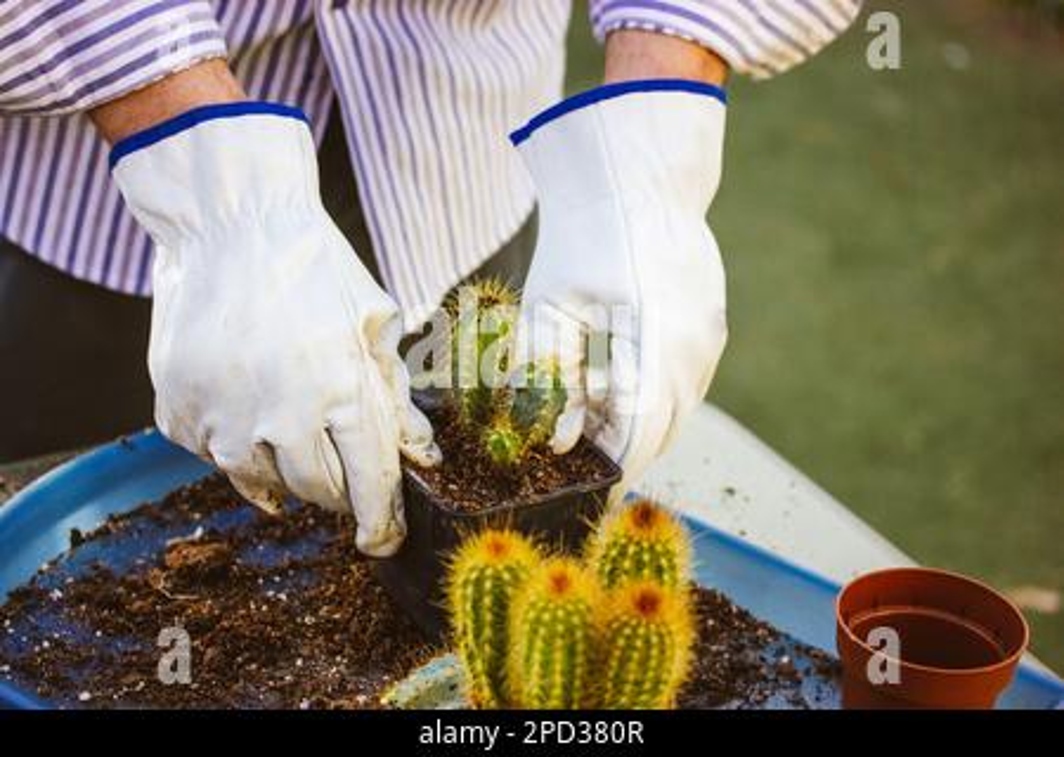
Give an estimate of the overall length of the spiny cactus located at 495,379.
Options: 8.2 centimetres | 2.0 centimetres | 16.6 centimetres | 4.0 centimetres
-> 8.2 centimetres
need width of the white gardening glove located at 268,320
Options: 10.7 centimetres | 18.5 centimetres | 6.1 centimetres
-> 10.7 centimetres
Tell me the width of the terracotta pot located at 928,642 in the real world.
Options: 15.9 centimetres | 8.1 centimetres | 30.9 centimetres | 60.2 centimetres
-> 8.1 centimetres
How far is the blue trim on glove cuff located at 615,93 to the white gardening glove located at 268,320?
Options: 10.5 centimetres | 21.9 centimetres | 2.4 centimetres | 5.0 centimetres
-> 21.9 centimetres
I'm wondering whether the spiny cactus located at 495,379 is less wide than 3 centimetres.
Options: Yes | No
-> No
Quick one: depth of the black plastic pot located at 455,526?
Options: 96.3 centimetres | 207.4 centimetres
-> 96.3 centimetres
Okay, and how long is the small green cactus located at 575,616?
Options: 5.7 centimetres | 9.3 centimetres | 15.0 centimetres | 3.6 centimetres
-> 9.3 centimetres
